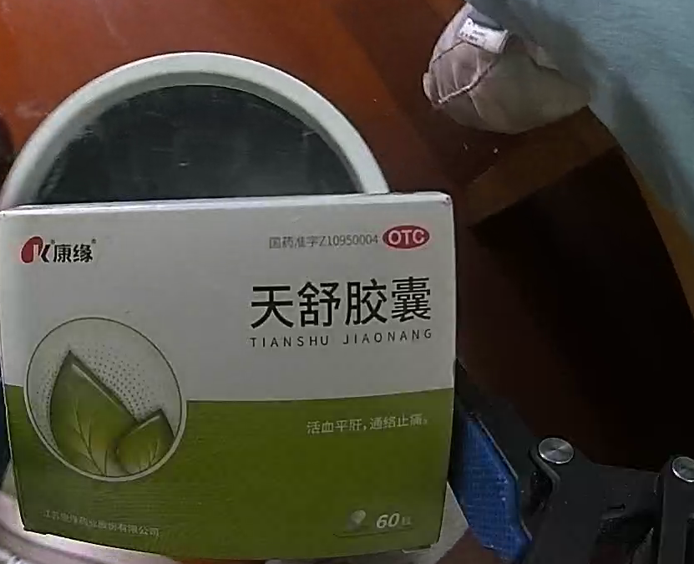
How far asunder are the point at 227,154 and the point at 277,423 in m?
0.33

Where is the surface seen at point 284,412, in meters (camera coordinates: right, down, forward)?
(-0.010, 0.022, 0.086)

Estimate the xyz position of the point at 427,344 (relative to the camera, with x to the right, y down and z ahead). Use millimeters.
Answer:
(14, 11, 89)

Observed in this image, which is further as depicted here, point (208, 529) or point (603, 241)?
point (603, 241)

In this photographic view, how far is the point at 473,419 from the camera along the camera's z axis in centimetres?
9.2

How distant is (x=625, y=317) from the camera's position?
0.57 m

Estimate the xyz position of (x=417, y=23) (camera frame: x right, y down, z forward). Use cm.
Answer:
(9.8, -30.1, 56.1)

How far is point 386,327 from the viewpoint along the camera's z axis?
8.8 centimetres

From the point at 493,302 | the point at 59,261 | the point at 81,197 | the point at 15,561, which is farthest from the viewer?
the point at 493,302

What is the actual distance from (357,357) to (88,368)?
4.7cm

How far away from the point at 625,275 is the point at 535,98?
429 millimetres

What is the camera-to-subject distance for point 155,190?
38.7cm

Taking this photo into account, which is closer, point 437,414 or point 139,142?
point 437,414

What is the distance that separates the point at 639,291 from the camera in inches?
22.40

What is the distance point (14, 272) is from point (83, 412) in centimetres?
2.9

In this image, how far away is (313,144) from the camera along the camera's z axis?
304 millimetres

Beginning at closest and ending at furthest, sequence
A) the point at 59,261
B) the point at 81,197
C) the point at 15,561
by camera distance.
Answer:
the point at 59,261, the point at 15,561, the point at 81,197

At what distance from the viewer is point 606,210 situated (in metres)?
0.57

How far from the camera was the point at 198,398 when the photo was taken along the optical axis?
0.08 metres

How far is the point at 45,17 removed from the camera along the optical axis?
0.53m

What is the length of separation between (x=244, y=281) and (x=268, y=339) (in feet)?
0.04

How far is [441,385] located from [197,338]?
4.3 centimetres

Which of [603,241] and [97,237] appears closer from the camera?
[97,237]
